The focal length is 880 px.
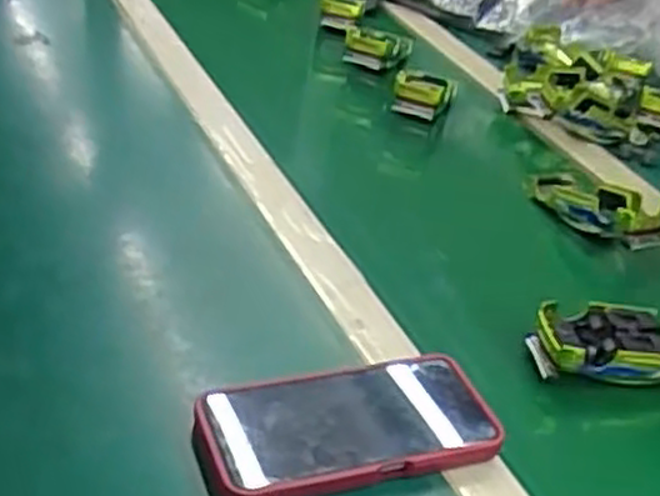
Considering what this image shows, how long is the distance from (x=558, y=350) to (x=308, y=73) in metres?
0.60

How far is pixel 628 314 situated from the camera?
59.2 centimetres

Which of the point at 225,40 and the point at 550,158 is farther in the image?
the point at 225,40

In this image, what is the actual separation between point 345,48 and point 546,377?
0.52 metres

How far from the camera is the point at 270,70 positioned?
3.771 feet

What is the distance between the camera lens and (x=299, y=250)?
656 mm

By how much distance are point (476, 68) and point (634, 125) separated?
21.4cm

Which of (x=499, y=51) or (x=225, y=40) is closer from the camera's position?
(x=499, y=51)

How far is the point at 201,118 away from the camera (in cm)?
80.4

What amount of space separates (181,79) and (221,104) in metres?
0.08

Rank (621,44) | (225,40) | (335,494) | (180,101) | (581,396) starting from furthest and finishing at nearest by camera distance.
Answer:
(225,40), (621,44), (180,101), (581,396), (335,494)

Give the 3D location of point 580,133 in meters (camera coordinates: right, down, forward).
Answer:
(0.249, -0.113, 0.884)

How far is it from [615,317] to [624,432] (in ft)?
0.27

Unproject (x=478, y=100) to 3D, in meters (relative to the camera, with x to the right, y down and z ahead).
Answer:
(0.200, -0.198, 1.209)

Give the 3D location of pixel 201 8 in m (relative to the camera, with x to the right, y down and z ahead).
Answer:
(-0.175, -0.327, 1.243)

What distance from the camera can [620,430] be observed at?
601 millimetres

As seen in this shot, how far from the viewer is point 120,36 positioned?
101.7 cm

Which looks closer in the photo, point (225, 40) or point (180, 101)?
point (180, 101)

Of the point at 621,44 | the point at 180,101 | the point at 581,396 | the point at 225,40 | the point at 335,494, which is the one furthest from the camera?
the point at 225,40

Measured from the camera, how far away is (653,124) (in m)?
0.90

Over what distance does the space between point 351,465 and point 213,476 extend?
7.3cm

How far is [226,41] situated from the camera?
121.4cm

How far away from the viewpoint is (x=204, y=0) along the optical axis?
1.24 meters
